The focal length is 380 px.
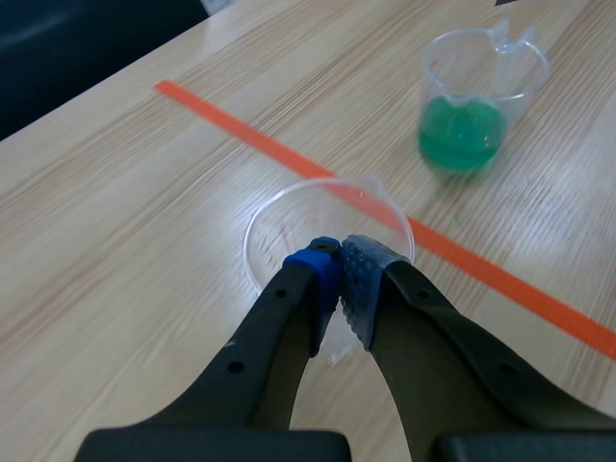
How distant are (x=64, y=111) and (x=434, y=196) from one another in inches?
16.16

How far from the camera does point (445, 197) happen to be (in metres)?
0.325

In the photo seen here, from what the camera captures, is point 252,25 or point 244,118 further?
point 252,25

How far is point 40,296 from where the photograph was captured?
298 millimetres

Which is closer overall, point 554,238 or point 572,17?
point 554,238

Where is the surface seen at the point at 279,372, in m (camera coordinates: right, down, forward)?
(-0.006, 0.025, 0.070)

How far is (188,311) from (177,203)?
0.107m

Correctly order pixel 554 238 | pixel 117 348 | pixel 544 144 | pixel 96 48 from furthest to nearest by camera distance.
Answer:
pixel 96 48, pixel 544 144, pixel 554 238, pixel 117 348

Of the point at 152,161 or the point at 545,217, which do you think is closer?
the point at 545,217

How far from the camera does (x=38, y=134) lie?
40.5 centimetres

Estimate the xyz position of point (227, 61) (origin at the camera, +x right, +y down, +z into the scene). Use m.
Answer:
(-0.101, -0.215, 0.455)

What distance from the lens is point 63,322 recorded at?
28.5cm

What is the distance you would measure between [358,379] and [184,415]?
0.699 feet

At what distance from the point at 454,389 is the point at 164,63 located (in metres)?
0.506

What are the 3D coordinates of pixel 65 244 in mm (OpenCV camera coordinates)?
(-212, 6, 324)

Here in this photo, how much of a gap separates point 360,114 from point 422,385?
1.143ft

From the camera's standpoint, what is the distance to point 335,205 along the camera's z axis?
32.7 centimetres

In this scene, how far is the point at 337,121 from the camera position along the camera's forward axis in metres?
0.384

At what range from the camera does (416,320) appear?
80 mm

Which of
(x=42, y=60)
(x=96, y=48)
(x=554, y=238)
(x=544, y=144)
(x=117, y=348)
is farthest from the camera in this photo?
(x=96, y=48)

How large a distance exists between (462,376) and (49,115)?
19.84 inches

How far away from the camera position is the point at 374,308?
0.099 metres

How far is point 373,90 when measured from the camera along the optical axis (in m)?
0.406
